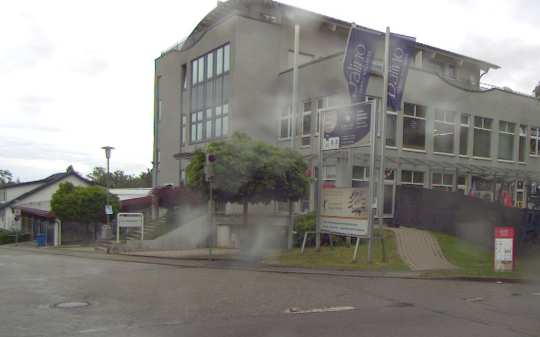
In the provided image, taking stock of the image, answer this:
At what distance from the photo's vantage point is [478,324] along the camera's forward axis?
6930 mm

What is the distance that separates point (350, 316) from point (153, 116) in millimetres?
35419

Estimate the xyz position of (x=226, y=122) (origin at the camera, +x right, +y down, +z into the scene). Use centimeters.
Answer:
(-244, -248, 3062)

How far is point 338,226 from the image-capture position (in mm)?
17597

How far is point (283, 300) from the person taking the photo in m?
8.62

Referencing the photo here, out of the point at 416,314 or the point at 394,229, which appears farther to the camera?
the point at 394,229

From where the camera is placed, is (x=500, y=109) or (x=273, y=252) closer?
(x=273, y=252)

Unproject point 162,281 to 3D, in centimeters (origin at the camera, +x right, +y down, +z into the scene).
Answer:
(-218, 222, 1079)

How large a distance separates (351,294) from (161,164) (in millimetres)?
31265

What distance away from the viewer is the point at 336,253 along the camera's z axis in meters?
16.6

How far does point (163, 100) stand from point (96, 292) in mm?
31041

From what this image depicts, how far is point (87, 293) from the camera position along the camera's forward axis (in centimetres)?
923

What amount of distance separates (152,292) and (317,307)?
3.09 metres

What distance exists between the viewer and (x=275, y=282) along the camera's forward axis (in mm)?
10820

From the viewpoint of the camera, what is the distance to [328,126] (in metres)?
18.4

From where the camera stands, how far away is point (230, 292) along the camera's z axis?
30.3 ft

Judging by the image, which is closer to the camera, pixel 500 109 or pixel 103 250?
pixel 103 250

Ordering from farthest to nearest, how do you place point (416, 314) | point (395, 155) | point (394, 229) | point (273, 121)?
point (273, 121)
point (395, 155)
point (394, 229)
point (416, 314)

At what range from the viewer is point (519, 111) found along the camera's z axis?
115 ft

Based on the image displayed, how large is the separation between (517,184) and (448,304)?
2967cm

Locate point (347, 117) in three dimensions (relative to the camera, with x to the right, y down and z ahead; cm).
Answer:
(259, -159, 1757)

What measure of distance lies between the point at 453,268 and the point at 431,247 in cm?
568

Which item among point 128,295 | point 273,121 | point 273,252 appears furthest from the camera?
point 273,121
